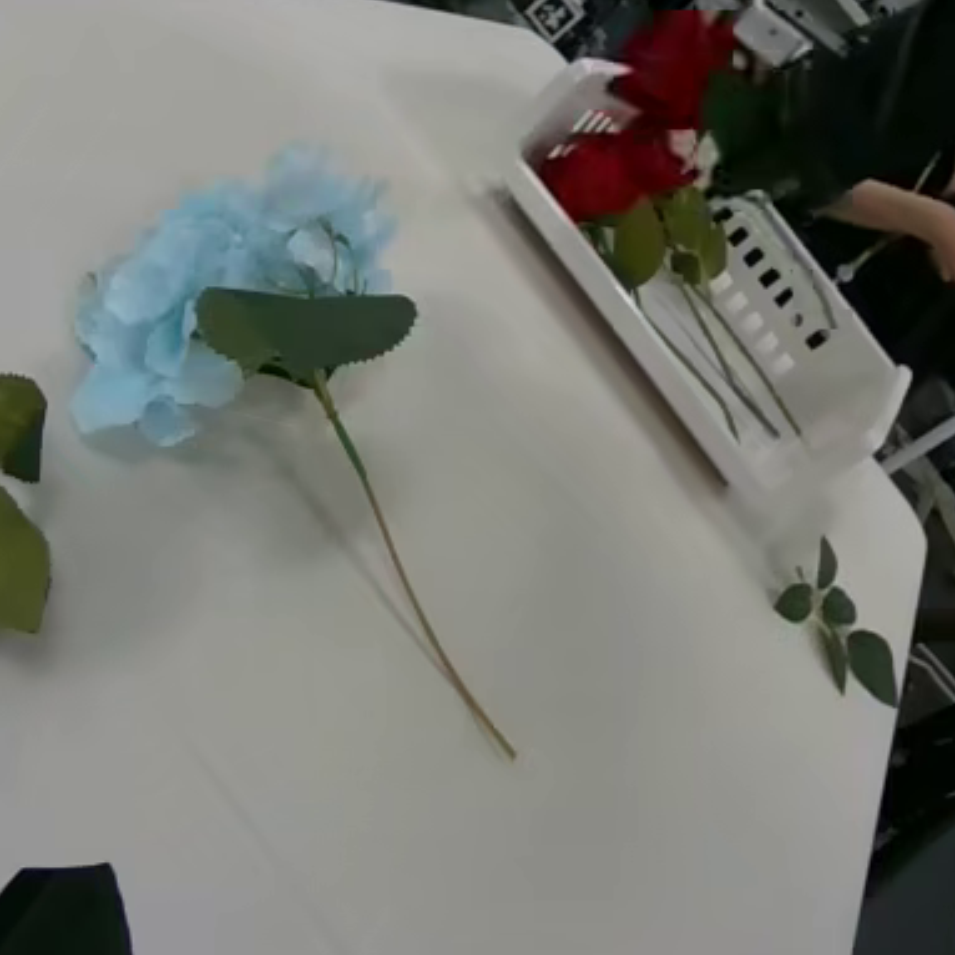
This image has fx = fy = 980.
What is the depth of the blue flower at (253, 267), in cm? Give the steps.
Actual span: about 15.6 cm
Edges: (73, 404), (365, 182)
Span in the image = sqrt((365 - 73)^2 + (404 - 182)^2) = 367 px
Depth = focal length * actual span / span in the image = 980 * 15.6 / 367 = 41.7 cm
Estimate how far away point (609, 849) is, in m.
0.45
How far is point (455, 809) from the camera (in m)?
0.40
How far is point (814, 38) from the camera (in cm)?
59.3
